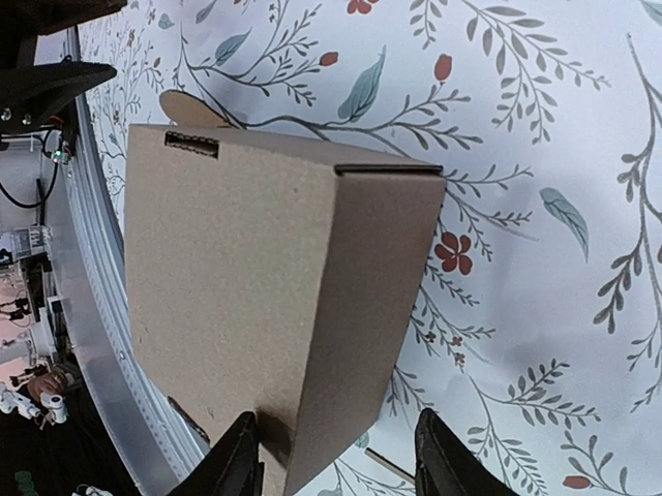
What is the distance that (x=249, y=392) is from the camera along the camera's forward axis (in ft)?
0.303

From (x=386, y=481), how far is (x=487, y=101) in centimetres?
16.7

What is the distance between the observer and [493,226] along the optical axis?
4.05 inches

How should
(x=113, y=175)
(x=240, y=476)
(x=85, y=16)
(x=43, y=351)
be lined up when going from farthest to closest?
(x=43, y=351)
(x=113, y=175)
(x=85, y=16)
(x=240, y=476)

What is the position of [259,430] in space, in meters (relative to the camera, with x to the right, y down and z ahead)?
(-0.022, 0.055, 0.093)

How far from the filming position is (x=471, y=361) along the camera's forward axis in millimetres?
113

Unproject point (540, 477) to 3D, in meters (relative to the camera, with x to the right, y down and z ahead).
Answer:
(0.079, 0.088, 0.098)

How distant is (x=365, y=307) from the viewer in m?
0.092

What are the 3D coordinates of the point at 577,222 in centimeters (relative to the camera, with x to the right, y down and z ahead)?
(7.2, -0.7, 8.6)

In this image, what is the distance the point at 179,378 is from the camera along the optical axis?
117 mm

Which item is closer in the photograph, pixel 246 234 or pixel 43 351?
pixel 246 234

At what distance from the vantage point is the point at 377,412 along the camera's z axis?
137 millimetres

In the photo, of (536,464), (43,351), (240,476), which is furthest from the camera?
(43,351)

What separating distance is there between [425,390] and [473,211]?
70 mm

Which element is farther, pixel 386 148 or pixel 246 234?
pixel 386 148

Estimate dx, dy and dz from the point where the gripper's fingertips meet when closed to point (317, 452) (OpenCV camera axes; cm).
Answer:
(-0.6, 1.4, 0.8)

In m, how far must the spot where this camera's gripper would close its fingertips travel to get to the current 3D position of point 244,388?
0.029

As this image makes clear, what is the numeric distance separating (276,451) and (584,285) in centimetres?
10.4

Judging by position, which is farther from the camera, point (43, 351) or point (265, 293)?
point (43, 351)

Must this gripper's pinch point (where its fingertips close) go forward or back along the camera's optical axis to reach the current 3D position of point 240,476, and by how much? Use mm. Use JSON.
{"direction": "back", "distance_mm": 21}

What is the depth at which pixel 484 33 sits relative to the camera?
93mm

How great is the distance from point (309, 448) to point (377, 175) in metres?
0.082

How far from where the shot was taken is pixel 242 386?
0.094m

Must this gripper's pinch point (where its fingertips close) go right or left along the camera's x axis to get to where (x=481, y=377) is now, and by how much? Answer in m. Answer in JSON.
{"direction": "right", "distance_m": 0.051}

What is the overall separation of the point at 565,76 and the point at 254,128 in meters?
0.133

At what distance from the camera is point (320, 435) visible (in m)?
0.098

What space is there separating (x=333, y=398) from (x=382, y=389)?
0.041 m
